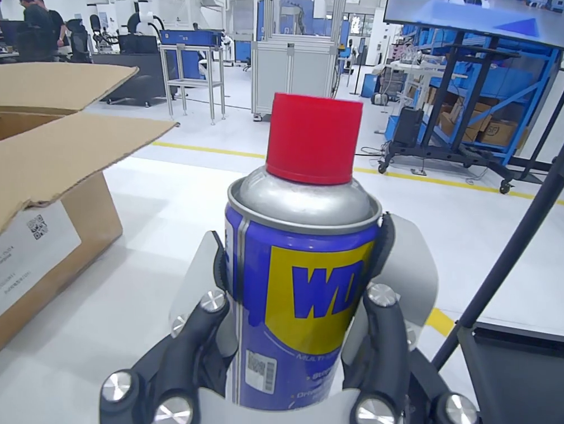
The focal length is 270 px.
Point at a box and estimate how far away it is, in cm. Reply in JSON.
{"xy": [498, 133], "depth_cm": 249.6}
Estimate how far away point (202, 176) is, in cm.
52.0
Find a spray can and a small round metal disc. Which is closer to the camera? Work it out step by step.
Spray can: at (302, 223), depth ≈ 8.6 cm
Small round metal disc: at (460, 410), depth ≈ 6.3 cm
Comparison: 6.3 < 8.6
Closer to the camera: small round metal disc
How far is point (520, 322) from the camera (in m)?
1.037
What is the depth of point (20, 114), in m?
0.281
